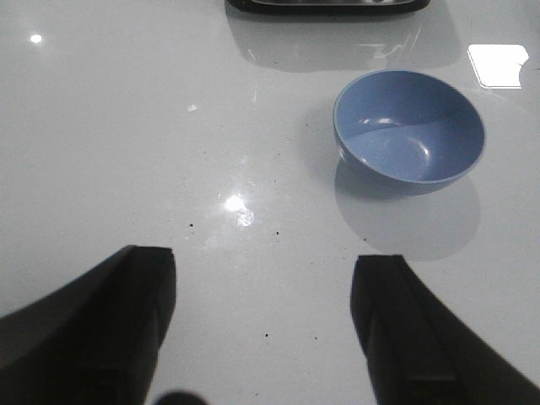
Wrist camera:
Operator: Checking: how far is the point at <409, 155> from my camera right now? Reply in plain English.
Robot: The range from the camera to the point at <409, 155> is 41.6 centimetres.
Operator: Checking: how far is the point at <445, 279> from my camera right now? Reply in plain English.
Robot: The range from the camera to the point at <445, 279> is 34.8 centimetres.
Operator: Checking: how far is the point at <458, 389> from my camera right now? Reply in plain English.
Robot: The range from the camera to the point at <458, 389> is 7.1 centimetres.
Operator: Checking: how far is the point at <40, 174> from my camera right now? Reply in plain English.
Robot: The range from the camera to the point at <40, 174> is 39.9 centimetres.
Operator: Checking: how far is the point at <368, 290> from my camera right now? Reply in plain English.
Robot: The range from the camera to the point at <368, 290> is 9.7 centimetres.
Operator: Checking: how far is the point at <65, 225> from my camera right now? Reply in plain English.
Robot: The range from the camera to the point at <65, 225> is 36.9 centimetres.
